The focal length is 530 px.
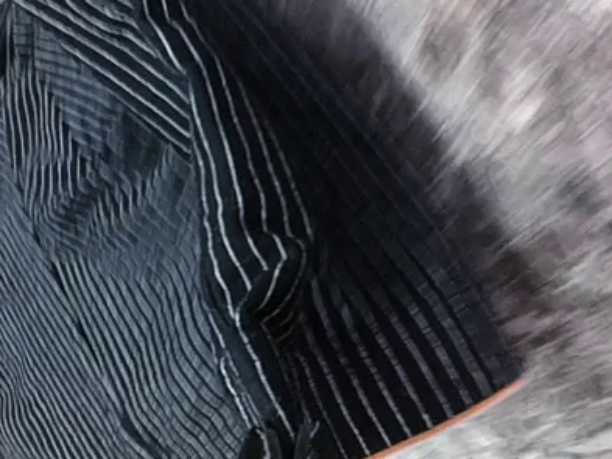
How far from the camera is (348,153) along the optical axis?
6.08 inches

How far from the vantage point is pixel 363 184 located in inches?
5.97

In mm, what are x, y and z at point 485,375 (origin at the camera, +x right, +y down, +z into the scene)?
(49, 40, 137)

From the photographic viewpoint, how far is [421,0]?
14.5 centimetres

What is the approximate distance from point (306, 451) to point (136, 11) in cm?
14.4

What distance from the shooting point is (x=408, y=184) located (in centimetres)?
15.0

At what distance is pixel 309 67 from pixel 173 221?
6.9cm

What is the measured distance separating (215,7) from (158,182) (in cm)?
6.5

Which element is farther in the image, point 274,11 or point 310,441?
point 274,11

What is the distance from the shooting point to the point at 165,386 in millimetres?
185

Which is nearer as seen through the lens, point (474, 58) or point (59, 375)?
point (474, 58)

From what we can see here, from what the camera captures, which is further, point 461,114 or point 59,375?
point 59,375

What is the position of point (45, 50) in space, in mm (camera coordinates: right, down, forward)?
(-116, -79, 209)

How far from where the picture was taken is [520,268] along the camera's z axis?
0.450ft

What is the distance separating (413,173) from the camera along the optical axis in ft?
0.49

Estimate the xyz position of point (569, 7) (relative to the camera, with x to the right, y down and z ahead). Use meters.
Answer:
(0.073, -0.060, 0.126)

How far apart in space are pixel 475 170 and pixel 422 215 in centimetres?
2.0

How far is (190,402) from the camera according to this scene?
0.18 meters

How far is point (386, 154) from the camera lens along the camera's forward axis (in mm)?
152

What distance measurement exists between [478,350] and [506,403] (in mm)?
19

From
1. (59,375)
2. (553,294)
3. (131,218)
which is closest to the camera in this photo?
(553,294)

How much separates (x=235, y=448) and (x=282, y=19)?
0.14m

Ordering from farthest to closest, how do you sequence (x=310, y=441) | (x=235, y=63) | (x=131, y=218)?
(x=131, y=218), (x=235, y=63), (x=310, y=441)
